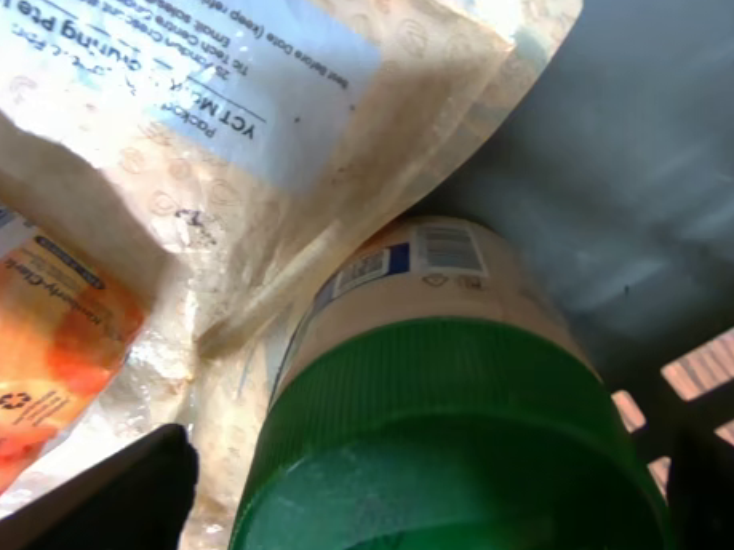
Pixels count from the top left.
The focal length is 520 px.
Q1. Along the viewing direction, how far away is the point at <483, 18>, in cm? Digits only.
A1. 11.2

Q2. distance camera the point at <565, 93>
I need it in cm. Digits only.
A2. 12.5

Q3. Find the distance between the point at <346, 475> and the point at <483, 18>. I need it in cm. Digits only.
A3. 9.9

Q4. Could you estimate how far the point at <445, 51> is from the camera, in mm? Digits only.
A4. 115

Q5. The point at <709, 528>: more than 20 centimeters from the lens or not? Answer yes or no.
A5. no

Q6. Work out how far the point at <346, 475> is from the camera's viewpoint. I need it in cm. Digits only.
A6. 6.5

